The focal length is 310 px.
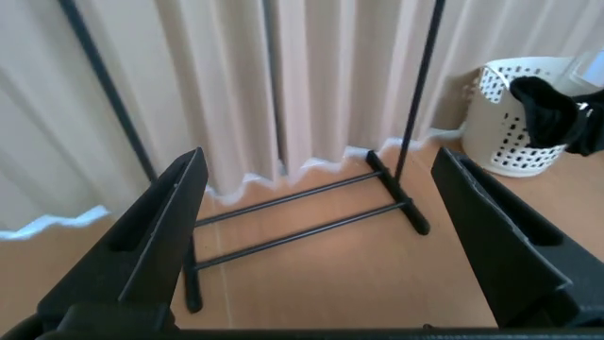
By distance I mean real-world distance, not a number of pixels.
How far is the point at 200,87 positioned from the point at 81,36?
0.343 metres

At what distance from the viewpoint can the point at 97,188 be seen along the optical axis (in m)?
1.032

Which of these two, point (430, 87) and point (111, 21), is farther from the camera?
point (430, 87)

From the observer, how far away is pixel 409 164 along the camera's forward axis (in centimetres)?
128.2

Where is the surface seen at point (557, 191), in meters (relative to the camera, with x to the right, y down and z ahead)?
(0.970, 0.081, 1.148)

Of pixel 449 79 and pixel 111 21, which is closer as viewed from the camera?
pixel 111 21

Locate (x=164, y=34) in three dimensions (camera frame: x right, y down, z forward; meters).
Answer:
(-0.344, -0.347, 0.790)

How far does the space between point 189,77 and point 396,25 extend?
62.9cm

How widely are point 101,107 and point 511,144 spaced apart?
1339 mm

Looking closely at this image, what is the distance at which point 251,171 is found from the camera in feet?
3.961

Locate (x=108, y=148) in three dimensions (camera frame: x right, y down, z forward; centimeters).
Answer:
(-60.5, -6.7, 97.6)

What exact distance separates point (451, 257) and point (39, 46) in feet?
4.161

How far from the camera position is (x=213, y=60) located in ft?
2.855

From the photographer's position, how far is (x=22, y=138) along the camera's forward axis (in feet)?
2.868

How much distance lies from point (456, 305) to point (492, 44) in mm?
916

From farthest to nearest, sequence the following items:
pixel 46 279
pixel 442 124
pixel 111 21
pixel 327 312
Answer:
1. pixel 442 124
2. pixel 46 279
3. pixel 327 312
4. pixel 111 21

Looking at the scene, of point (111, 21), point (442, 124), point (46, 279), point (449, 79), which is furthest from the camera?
point (442, 124)

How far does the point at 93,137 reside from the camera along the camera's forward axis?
0.929m

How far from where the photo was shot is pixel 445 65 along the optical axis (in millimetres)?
1099

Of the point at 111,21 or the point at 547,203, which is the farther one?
the point at 547,203

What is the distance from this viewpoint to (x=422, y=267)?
956 mm

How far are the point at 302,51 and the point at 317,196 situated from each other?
0.526 m

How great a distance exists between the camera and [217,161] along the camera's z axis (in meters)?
1.056
